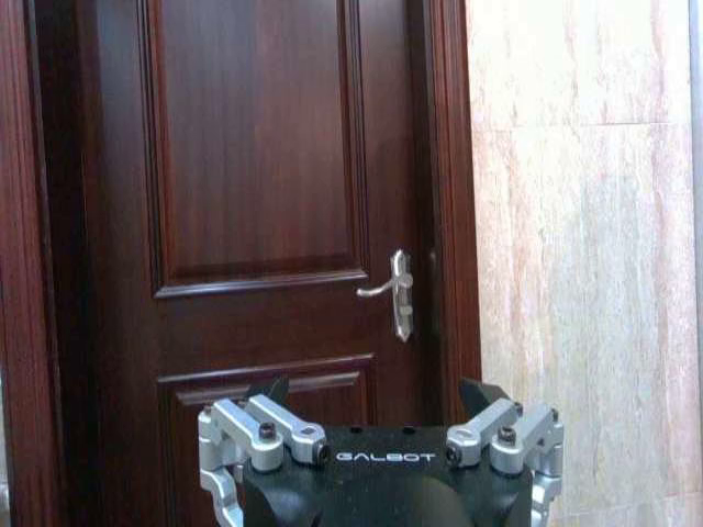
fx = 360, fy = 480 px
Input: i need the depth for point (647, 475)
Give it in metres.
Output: 0.792 metres
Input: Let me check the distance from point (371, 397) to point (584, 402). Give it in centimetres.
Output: 46.3 centimetres
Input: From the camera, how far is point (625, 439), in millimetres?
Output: 789 millimetres
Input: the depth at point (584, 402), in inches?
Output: 30.8 inches
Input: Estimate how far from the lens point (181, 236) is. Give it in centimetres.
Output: 77.9 centimetres
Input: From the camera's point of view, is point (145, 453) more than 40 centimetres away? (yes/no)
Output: yes
